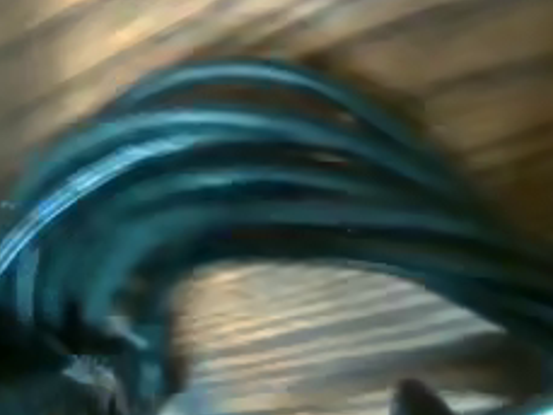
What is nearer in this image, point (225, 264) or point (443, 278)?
point (443, 278)

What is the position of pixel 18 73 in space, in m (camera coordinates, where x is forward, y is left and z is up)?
(0.136, 0.046, 0.024)

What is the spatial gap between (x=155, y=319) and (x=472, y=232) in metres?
0.064

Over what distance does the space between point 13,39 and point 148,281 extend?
4.8 centimetres

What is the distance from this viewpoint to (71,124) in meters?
0.136

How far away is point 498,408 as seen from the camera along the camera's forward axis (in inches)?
4.90

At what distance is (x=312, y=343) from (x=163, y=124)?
0.045 m

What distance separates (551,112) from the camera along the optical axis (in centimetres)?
9.8

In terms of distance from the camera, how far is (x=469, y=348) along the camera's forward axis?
0.121 m

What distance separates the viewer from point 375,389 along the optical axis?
13.5 centimetres

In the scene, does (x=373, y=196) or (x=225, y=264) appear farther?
(x=225, y=264)

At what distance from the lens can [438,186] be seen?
4.29 inches

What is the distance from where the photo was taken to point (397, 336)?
12.7 centimetres

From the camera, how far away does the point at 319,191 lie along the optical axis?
11.6cm

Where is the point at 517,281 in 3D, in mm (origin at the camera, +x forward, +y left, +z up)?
(108, -33, -10)

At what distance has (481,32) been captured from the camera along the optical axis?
9.6 cm

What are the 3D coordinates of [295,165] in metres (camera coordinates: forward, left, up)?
(0.116, -0.003, 0.006)

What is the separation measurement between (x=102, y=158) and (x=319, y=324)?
0.150ft

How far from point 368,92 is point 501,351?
0.044m

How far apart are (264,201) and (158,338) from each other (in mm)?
43
